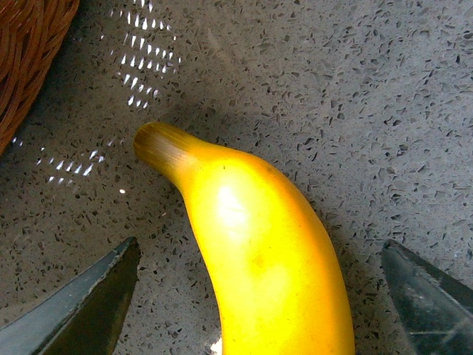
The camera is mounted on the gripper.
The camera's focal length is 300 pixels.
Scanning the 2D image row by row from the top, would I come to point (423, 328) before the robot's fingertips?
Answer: nope
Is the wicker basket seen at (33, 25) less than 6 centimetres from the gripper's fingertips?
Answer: nope
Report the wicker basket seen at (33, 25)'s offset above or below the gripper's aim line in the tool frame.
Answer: 6.6 centimetres up
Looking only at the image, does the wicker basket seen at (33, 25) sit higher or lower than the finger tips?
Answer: higher
